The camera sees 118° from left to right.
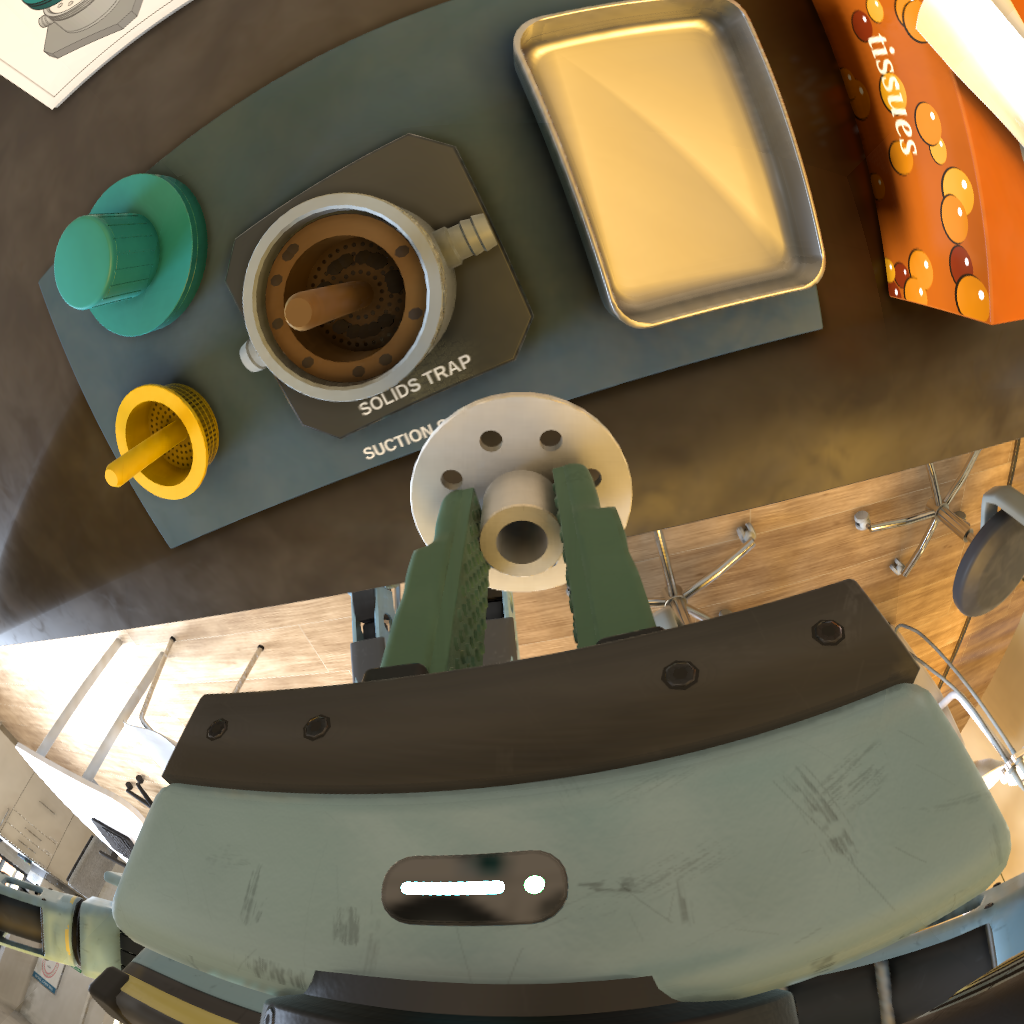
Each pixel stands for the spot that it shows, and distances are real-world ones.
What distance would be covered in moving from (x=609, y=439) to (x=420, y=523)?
2.57 inches

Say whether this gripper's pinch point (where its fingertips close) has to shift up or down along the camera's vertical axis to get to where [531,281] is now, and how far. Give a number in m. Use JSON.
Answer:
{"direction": "up", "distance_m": 0.107}

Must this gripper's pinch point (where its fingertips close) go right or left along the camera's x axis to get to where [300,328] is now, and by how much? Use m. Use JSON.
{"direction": "left", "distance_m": 0.071}

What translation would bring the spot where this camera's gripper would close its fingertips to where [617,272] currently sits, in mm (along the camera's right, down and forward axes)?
(47, -110, 58)

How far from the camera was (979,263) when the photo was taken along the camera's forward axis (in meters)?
0.132

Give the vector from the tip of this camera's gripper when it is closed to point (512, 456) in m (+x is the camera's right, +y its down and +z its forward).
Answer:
(-0.003, -0.014, -0.006)

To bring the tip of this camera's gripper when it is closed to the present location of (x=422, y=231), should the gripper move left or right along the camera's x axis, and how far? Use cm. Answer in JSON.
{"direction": "left", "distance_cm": 3.5}

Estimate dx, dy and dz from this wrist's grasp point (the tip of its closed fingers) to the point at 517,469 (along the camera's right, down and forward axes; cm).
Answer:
(-0.1, -1.1, -0.4)

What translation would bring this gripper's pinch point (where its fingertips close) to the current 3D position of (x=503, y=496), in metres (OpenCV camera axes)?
(-0.005, -0.002, -0.016)

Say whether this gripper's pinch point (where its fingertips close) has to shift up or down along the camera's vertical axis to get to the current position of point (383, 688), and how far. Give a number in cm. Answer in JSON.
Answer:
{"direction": "down", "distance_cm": 2.8}

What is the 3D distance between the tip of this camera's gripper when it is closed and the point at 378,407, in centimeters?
11.7

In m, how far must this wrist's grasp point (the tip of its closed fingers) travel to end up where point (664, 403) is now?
0.140

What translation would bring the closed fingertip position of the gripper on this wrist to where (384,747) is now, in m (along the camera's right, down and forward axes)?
(-0.019, 0.033, -0.095)

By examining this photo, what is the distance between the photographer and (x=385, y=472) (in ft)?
0.903

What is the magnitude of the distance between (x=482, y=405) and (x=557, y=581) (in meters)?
0.067

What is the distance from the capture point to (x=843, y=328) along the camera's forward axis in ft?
0.742

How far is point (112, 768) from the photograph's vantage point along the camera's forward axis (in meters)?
2.362

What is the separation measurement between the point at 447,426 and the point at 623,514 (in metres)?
0.062

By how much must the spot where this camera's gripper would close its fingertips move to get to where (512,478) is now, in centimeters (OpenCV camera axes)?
(-0.3, -0.8, -0.8)

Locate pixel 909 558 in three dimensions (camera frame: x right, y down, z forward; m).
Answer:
(1.443, 0.169, 1.391)
